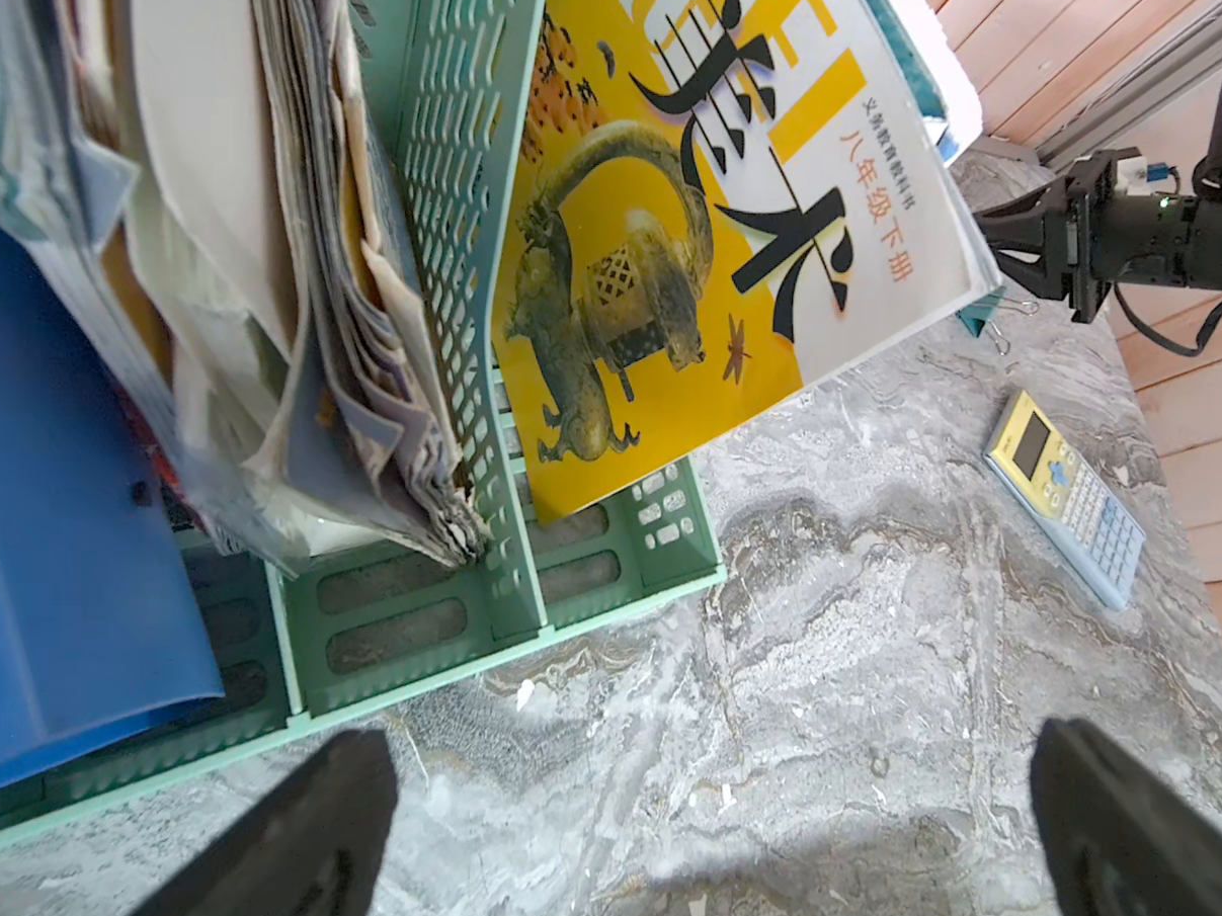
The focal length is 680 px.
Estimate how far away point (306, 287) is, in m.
0.118
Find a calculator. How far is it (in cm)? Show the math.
Pixel: (1036, 460)
Opposite edges: (1002, 416), (1132, 579)
Span in the image = sqrt((1132 - 1002)^2 + (579 - 416)^2) = 208 px
True span ≈ 16.4 cm
Distance from the camera = focal length * true span / span in the image = 680 * 16.4 / 208 = 53.6 cm
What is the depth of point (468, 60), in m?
0.242
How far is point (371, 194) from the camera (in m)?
0.129
